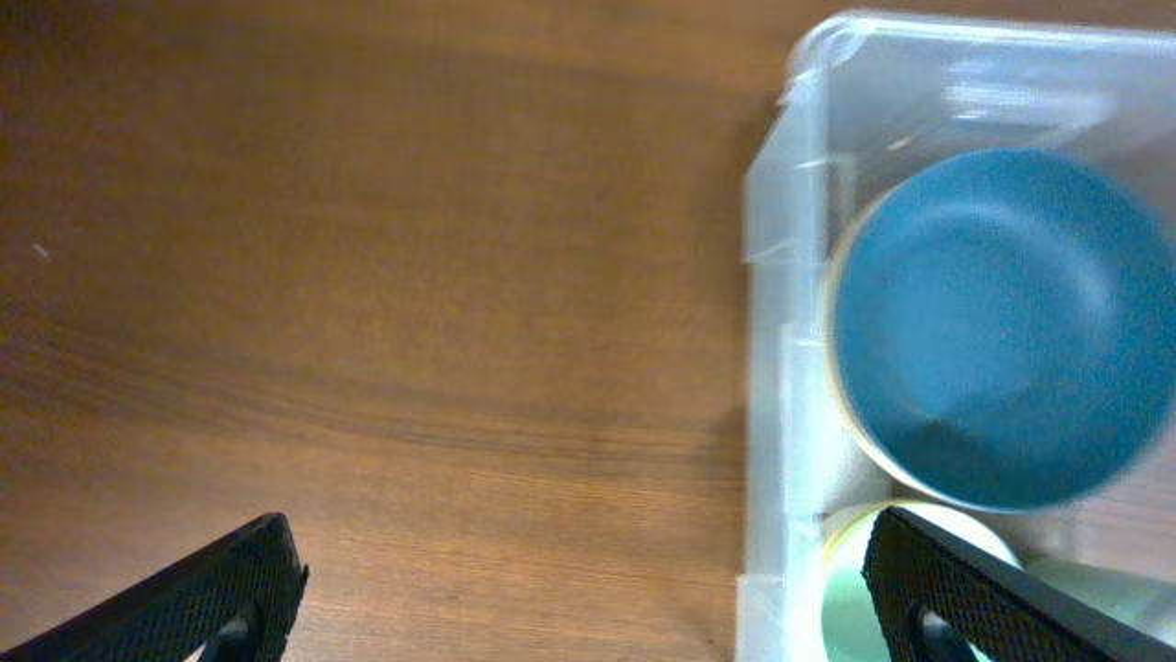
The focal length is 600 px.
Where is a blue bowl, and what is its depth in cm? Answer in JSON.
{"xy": [1002, 300], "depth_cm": 37.9}
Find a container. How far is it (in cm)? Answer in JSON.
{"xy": [915, 89], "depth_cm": 31.9}
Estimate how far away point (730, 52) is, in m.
0.415
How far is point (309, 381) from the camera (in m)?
0.383
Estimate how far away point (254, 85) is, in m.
0.397
